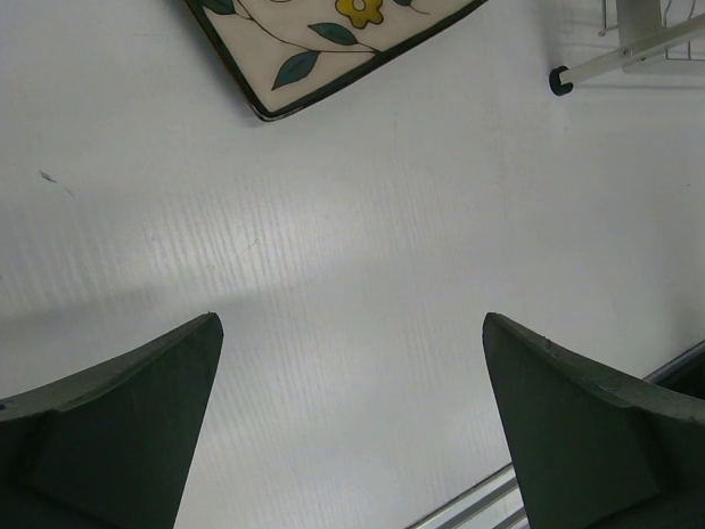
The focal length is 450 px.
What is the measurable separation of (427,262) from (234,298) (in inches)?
5.44

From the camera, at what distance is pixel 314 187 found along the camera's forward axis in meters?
0.275

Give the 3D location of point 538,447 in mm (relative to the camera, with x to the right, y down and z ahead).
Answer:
(44, 43, 104)

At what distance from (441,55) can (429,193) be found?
0.327 feet

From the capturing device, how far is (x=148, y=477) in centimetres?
9.8

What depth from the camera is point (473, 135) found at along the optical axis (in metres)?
0.336

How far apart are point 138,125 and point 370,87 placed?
0.144m

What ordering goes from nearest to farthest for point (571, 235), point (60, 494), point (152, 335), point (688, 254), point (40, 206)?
point (60, 494)
point (40, 206)
point (152, 335)
point (571, 235)
point (688, 254)

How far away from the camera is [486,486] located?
1.147 ft

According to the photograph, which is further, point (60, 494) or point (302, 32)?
point (302, 32)

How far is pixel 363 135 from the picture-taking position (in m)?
0.291

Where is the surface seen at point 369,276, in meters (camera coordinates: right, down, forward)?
(0.011, 0.008, 0.295)

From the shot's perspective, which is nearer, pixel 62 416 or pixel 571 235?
pixel 62 416

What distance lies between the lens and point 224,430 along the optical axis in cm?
25.2

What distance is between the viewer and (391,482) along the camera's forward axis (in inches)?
12.08

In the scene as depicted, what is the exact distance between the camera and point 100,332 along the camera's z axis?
22.2 cm

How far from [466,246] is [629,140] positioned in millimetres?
237

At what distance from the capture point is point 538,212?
372mm

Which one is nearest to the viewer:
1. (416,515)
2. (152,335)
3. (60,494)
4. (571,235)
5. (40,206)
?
(60,494)

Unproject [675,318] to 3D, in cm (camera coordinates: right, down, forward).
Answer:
(35.6, 5.9, 48.2)

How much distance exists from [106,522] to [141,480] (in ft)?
0.042

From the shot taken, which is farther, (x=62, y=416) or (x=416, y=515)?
(x=416, y=515)
